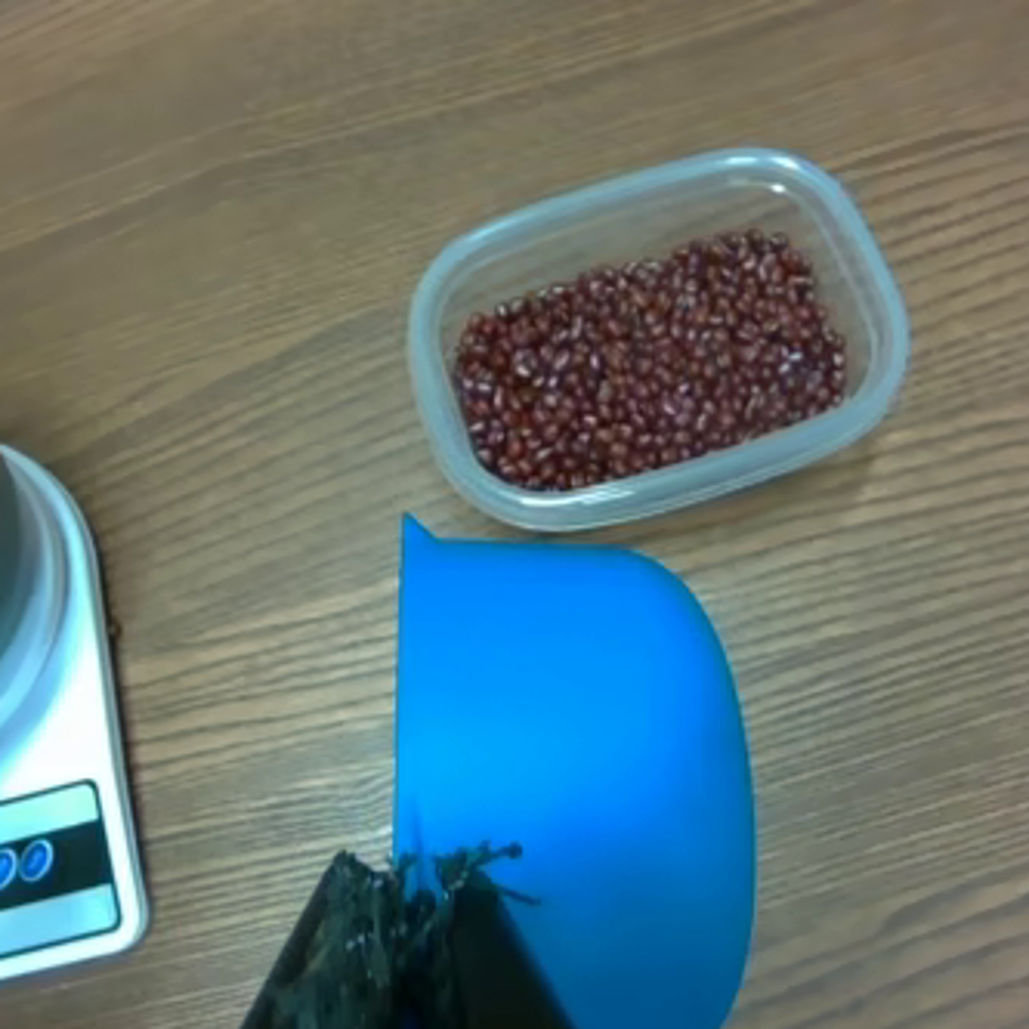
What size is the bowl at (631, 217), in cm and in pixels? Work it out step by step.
Actual span ≈ 16.1 cm
Opposite edges: (421, 418), (884, 263)
Apparent span = √((884 − 421)² + (418 − 263)²) = 488 px
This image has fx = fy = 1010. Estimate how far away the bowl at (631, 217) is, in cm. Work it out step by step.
Distance = focal length × actual span / apparent span = 1010 × 16.1 / 488 = 33.3 cm
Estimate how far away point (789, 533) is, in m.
0.382
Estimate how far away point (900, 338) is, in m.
0.321
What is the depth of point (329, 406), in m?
0.426
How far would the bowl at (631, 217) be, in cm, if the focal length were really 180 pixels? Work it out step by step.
Distance = focal length × actual span / apparent span = 180 × 16.1 / 488 = 5.9 cm
